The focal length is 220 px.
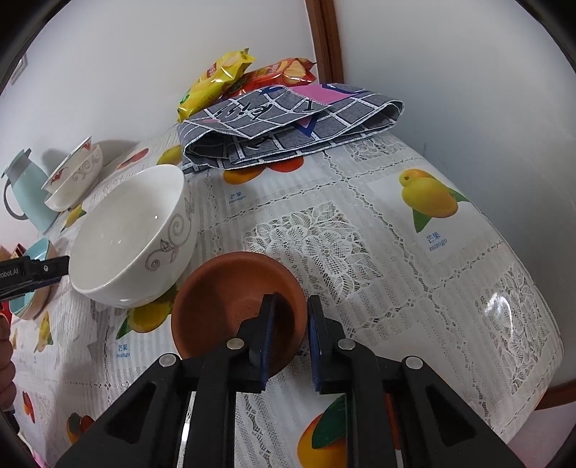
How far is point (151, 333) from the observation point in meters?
0.130

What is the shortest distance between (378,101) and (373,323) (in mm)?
228

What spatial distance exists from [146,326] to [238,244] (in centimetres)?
9.8

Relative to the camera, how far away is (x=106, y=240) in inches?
5.84

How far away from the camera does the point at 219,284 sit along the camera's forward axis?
0.124m

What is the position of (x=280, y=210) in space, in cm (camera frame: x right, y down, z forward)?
(-1.0, -2.8, 17.8)

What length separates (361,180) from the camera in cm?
18.4

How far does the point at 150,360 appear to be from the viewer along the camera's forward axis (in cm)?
11.7

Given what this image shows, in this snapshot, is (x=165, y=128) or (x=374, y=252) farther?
(x=165, y=128)

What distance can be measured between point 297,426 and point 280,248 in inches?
4.55

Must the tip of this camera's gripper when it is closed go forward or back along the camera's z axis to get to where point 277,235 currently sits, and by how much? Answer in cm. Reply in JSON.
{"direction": "forward", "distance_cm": 3.4}

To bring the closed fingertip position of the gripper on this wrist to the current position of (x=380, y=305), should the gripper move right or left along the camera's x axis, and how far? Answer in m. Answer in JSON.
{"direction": "right", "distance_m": 0.050}

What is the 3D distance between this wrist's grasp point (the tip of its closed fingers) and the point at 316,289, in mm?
17

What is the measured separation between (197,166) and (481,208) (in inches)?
15.88

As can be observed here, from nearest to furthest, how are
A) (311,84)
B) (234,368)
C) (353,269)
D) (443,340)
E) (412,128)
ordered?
(234,368) → (443,340) → (353,269) → (311,84) → (412,128)

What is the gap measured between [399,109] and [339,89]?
0.105 m

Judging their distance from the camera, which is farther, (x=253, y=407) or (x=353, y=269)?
(x=353, y=269)

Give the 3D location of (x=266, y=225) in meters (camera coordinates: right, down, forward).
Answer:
(-0.020, -0.016, 0.171)

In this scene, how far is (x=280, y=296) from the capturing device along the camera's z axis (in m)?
0.113

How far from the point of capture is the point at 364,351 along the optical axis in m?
0.070

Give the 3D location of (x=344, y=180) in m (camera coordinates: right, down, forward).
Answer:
(0.046, -0.058, 0.188)

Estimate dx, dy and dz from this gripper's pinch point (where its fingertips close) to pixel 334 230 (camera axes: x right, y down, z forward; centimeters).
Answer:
(2.9, -4.7, 2.6)

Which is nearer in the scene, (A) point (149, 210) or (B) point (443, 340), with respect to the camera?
(B) point (443, 340)

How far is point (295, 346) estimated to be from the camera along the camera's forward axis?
9.2cm

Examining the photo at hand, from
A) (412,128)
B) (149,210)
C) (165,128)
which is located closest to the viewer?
(149,210)

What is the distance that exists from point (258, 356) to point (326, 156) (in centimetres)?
19.8

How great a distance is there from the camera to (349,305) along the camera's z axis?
4.85 inches
